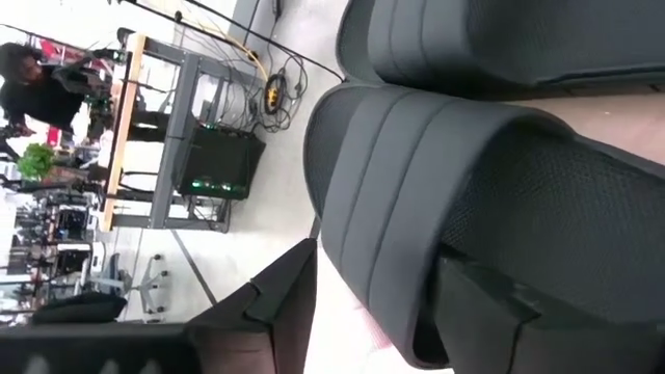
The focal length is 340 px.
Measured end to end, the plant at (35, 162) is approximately 20.6cm.
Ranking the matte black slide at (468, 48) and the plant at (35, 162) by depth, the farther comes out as the plant.
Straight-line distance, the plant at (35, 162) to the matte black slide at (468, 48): 246.7cm.
